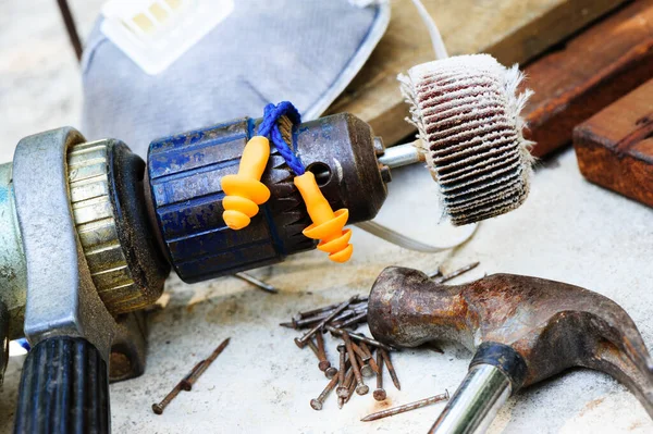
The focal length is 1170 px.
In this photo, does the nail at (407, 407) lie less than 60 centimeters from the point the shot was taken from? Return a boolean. true
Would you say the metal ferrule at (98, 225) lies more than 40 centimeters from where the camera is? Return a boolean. false
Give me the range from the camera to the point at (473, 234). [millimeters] About 401 millimeters.
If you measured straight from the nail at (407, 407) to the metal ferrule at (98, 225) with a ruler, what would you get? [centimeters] Close to 10.4 centimeters.
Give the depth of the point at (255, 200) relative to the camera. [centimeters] I'd say 33.4 centimeters.
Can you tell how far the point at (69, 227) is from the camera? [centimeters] 33.9 centimeters.
